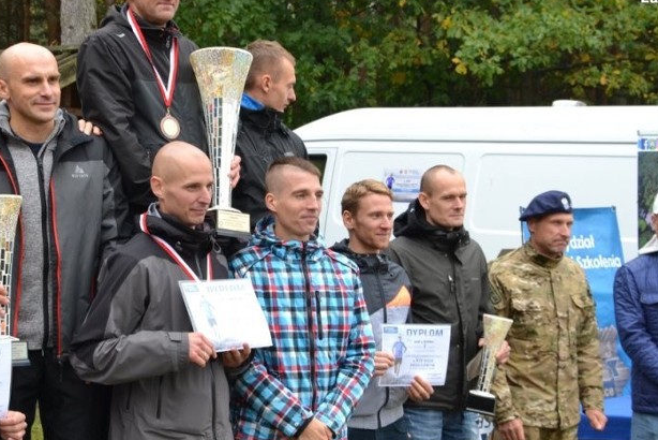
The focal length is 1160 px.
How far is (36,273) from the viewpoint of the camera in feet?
13.1

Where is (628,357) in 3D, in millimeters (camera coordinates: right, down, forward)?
(1598, 736, 6254)

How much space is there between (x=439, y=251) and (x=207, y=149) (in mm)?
1249

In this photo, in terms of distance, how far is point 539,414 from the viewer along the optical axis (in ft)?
17.6

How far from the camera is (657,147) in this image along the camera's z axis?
6.34 meters

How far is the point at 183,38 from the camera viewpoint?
186 inches

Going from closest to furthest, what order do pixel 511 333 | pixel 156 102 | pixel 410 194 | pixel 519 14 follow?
pixel 156 102 < pixel 511 333 < pixel 410 194 < pixel 519 14

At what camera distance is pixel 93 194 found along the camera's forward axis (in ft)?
13.5

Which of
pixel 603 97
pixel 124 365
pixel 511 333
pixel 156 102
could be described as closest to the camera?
pixel 124 365

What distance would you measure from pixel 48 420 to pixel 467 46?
421 inches

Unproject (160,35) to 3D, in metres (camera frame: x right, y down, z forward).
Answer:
(-0.66, -0.72, 4.52)

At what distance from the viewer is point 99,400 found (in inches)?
164

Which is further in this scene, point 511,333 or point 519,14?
point 519,14

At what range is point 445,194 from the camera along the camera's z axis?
510 centimetres

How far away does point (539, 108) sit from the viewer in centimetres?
820

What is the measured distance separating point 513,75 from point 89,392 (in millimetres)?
13058

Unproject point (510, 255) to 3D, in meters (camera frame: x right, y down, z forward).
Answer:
(0.87, 0.17, 5.58)

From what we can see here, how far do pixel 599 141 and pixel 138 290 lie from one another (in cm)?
443

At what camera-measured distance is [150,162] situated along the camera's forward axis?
4323 millimetres

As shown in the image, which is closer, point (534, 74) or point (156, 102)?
point (156, 102)

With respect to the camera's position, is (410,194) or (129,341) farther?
(410,194)

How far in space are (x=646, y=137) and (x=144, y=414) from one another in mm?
3591

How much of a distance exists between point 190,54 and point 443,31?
35.6 ft
